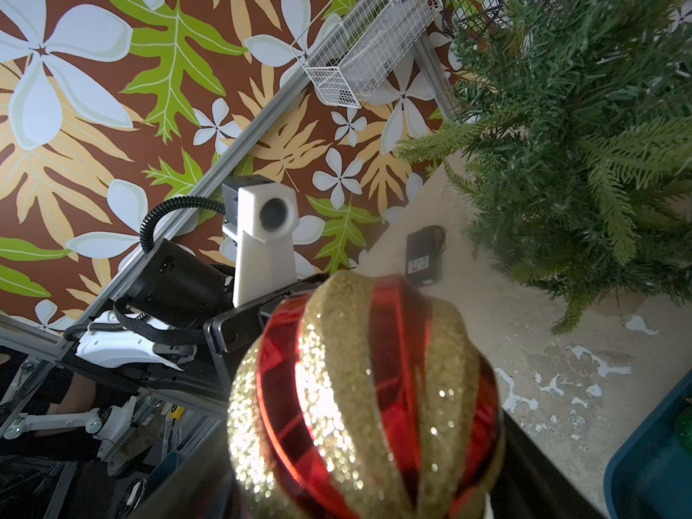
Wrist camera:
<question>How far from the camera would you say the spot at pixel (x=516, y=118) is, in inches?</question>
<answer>9.1 inches</answer>
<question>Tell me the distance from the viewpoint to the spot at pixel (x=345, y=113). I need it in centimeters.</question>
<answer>72.9 centimeters</answer>
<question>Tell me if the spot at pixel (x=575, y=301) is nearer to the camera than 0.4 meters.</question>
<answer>yes</answer>
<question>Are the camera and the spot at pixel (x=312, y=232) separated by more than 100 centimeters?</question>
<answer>no</answer>
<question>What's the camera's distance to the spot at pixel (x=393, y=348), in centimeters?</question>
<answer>6.7 centimeters</answer>
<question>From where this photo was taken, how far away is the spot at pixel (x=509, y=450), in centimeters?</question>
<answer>7.5 centimeters</answer>
